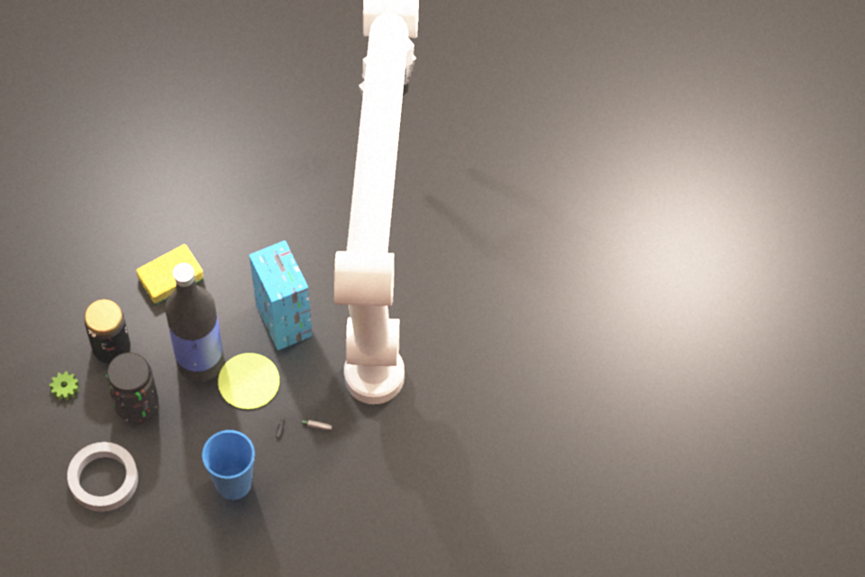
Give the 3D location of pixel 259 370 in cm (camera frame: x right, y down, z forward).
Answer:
(-27.3, 12.9, 374.1)

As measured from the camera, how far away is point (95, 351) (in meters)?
3.718

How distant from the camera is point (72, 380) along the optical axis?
12.207ft

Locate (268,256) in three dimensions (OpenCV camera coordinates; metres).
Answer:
(-0.253, -0.049, 3.646)

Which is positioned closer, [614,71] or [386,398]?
[386,398]

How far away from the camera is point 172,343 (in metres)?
3.664

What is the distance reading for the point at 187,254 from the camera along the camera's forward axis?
12.481ft

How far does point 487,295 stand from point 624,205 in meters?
0.282

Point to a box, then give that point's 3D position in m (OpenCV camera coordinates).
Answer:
[281,295], at (-0.230, 0.010, 3.615)

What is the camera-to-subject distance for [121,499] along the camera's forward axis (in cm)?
361.9

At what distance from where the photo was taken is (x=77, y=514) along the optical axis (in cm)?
363.3

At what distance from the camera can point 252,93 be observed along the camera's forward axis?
398.0cm

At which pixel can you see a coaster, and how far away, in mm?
[249,380], 3732 mm

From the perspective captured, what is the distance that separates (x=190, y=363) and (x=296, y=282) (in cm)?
21.6

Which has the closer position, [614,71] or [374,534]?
[374,534]

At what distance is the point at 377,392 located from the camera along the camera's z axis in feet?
12.107

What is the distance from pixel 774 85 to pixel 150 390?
118.0 cm

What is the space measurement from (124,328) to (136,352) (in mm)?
81
